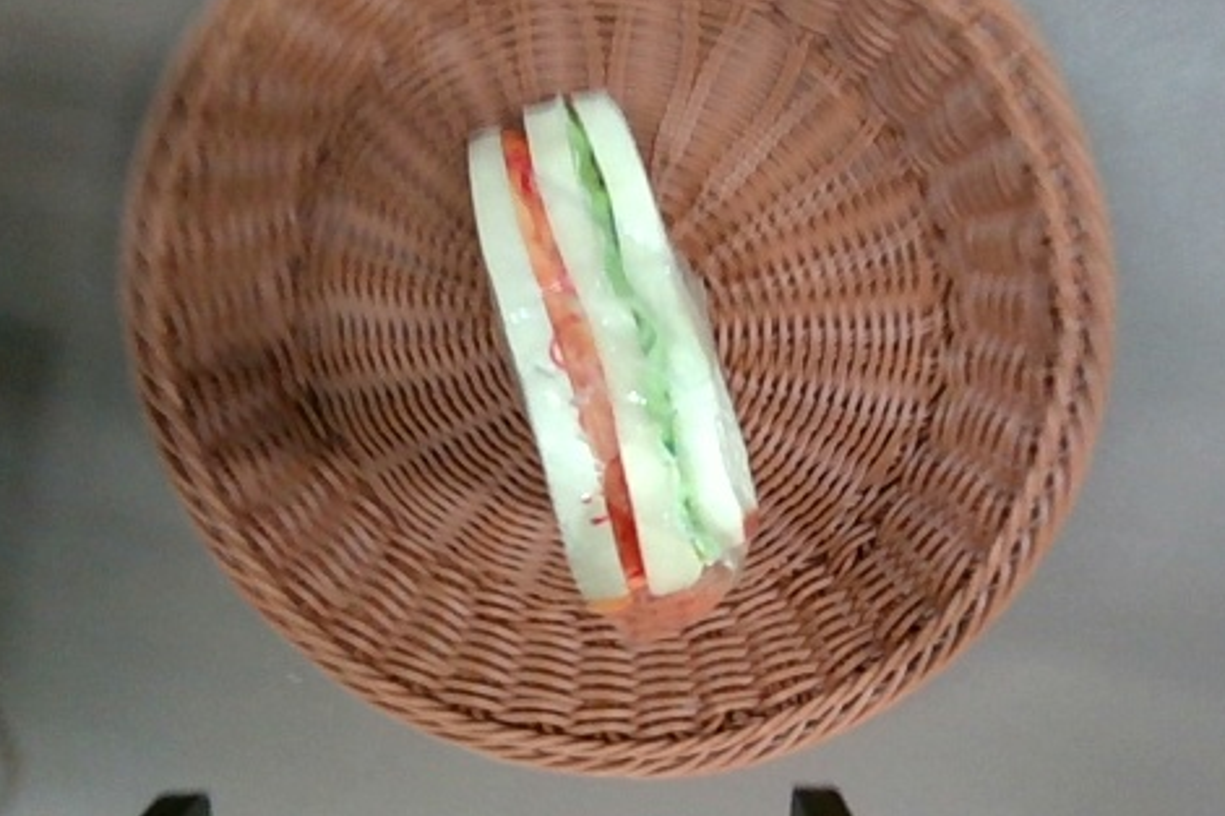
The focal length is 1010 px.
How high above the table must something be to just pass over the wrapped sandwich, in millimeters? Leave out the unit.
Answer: 127
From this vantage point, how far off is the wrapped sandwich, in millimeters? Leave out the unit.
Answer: 244
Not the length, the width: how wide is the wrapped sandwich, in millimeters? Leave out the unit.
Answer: 48
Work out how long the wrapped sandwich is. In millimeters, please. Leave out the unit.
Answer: 143
